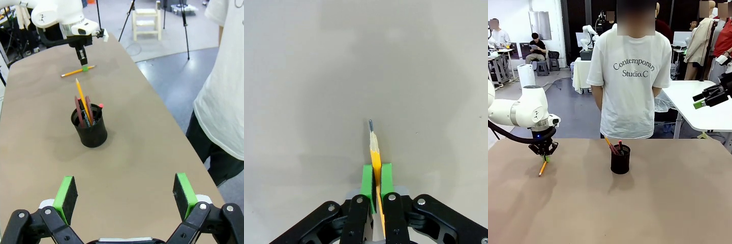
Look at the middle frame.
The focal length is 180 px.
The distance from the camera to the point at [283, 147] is 0.16 metres.
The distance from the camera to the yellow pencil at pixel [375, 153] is 0.15 metres.
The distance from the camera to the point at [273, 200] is 0.19 metres.
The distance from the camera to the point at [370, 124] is 0.14 metres.
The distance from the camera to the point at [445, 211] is 0.09 metres.
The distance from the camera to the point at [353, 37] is 0.12 metres.
